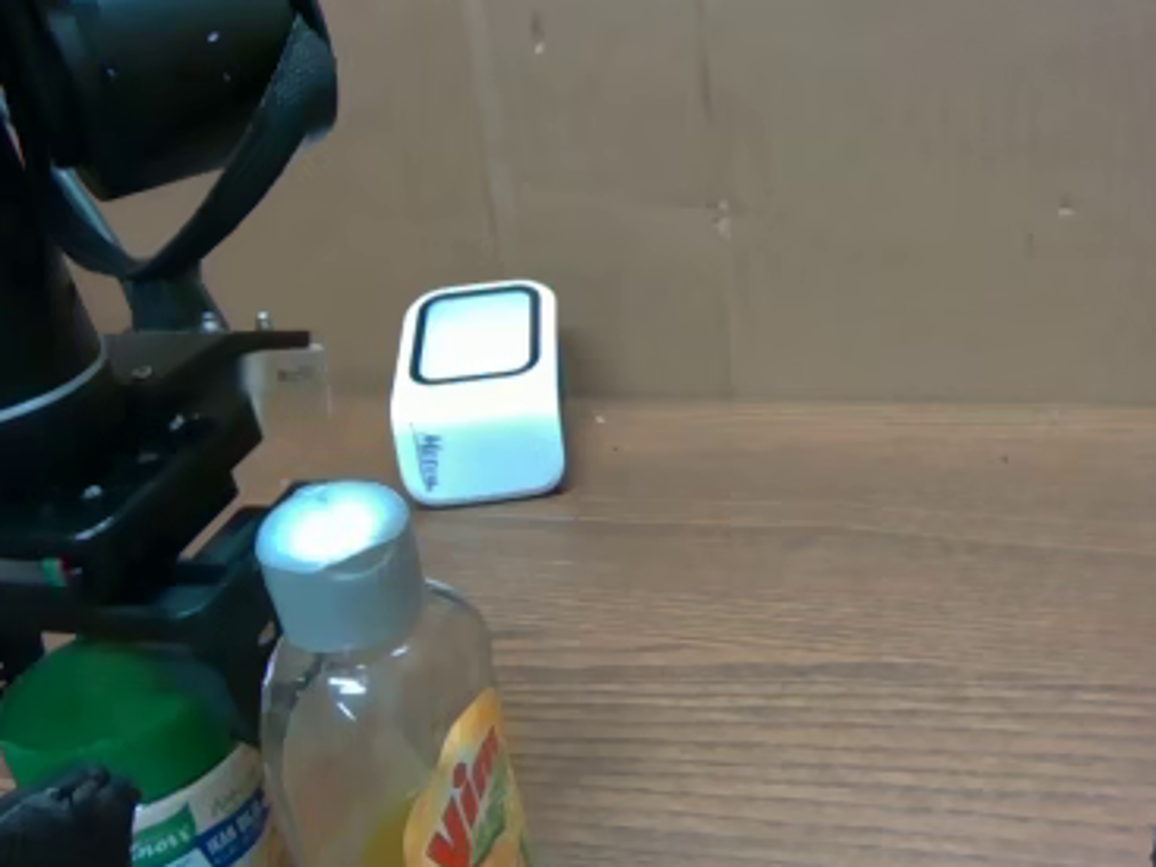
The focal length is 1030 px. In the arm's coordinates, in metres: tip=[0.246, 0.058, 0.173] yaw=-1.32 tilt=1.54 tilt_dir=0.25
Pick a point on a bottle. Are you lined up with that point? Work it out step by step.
Bottle: at (382, 729)
Where the gripper would land, going straight down: below the picture
Gap right in the picture ≈ -0.067 m
Gap up in the picture ≈ 0.094 m
Picture right, in the arm's axes = (cos(yaw), sin(yaw)) = (cos(-1.32), sin(-1.32)) = (0.248, -0.969)
Picture up, in the arm's axes = (-sin(yaw), cos(yaw)) = (0.969, 0.248)
Move = gap right * picture right + gap up * picture up = -0.067 * (0.248, -0.969) + 0.094 * (0.969, 0.248) = (0.074, 0.088) m
New position = tip + move = (0.246, 0.058) + (0.074, 0.088) = (0.320, 0.146) m
Length of the move = sqrt(0.074^2 + 0.088^2) = 0.115 m
Lined up (within 0.02 m)? 0.115 >= 0.02, so no
